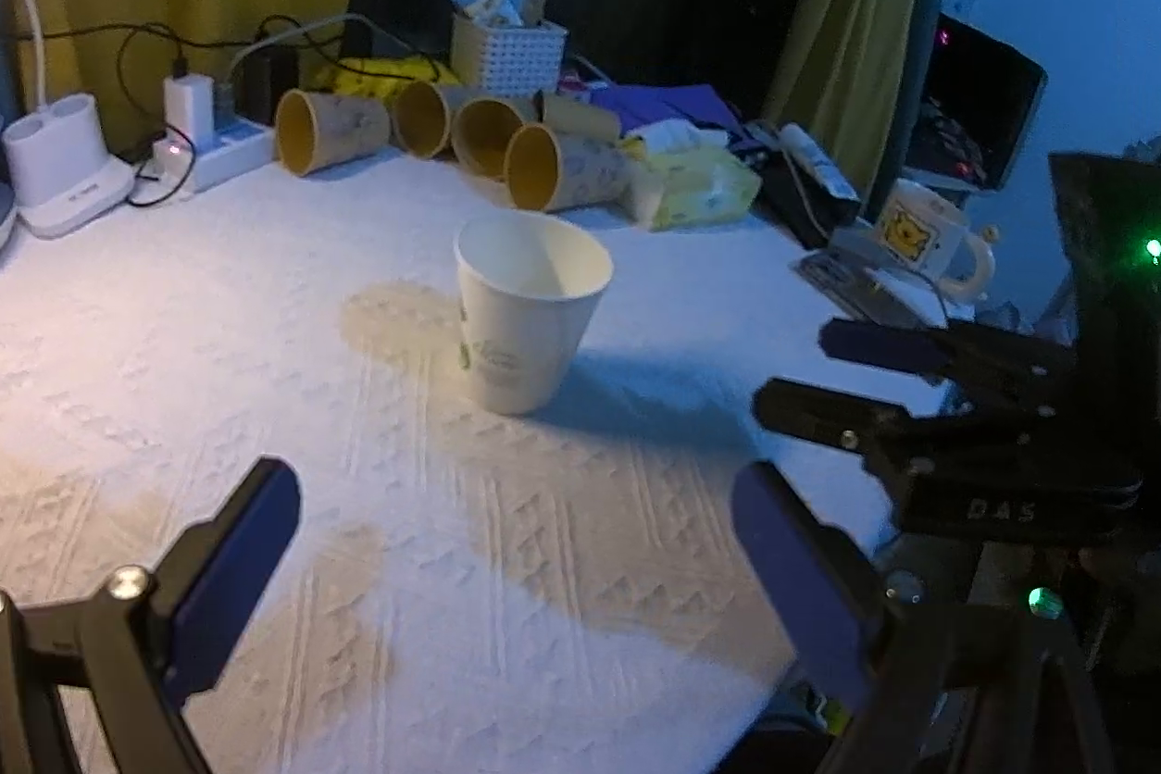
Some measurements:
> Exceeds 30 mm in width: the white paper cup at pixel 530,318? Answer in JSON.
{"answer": true}
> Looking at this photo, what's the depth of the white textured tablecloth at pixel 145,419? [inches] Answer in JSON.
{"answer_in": 9.2}
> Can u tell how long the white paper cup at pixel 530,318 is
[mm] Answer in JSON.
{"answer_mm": 97}
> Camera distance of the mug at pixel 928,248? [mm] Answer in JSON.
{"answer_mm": 452}
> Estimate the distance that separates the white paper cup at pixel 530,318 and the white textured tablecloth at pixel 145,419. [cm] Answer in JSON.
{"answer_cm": 19.4}
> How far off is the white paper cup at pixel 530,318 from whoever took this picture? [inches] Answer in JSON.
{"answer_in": 9.3}
